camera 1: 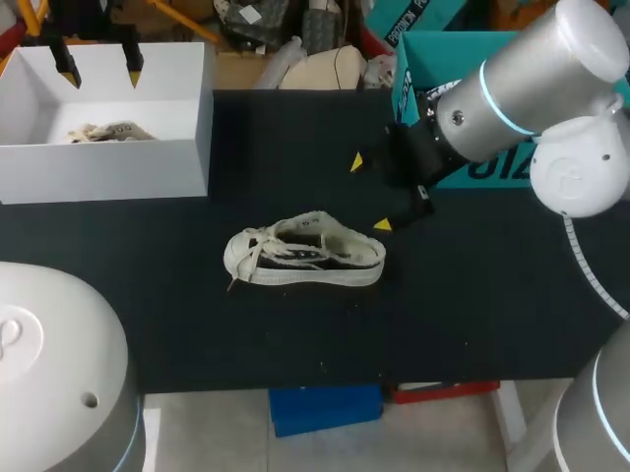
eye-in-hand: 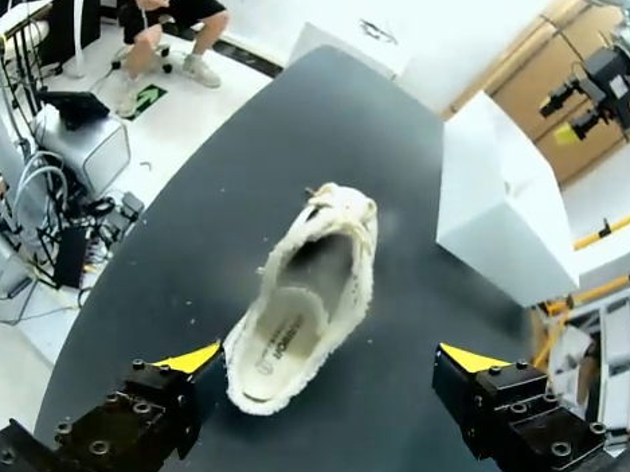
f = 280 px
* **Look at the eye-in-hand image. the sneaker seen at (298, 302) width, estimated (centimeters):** 8.4
